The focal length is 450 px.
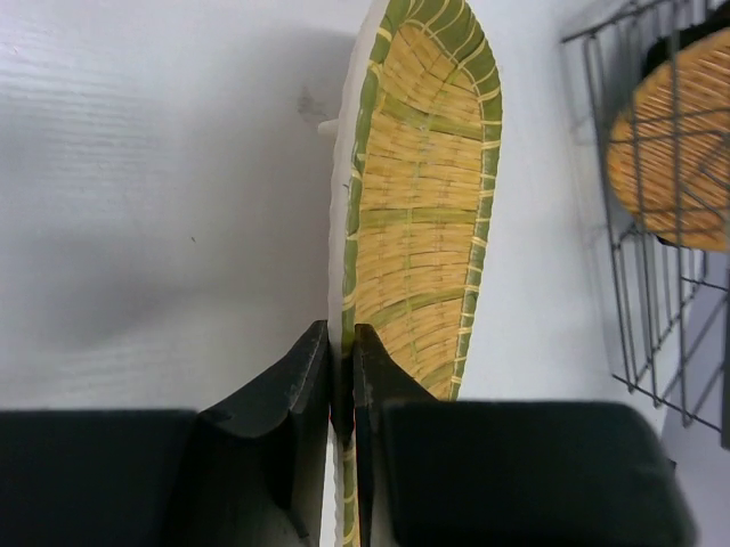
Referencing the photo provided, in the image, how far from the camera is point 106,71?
0.480 ft

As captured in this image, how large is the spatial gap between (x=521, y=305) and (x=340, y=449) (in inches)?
9.75

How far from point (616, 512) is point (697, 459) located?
0.85 meters

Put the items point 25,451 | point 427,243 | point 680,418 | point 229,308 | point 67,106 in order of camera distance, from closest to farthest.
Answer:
point 25,451
point 67,106
point 229,308
point 427,243
point 680,418

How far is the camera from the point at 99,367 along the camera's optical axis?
16.5 cm

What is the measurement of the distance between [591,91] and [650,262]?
237mm

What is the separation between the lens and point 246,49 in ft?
0.57

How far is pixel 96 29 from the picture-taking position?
14.2 cm

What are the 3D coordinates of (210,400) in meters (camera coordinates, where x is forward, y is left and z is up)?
(0.196, 0.066, -0.053)

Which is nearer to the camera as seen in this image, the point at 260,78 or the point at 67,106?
the point at 67,106

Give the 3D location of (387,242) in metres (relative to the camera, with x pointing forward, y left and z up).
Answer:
(0.207, -0.012, 0.018)

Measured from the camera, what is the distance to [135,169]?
158mm

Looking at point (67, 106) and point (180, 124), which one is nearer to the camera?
point (67, 106)

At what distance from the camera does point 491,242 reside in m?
0.30

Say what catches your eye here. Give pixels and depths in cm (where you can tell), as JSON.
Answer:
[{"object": "dark wire rack", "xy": [639, 284]}, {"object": "orange plate", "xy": [668, 150], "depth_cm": 31.2}, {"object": "yellow plate", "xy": [422, 194], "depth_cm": 21.6}]

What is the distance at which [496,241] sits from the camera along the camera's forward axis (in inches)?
11.83

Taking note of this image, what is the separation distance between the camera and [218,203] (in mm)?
179
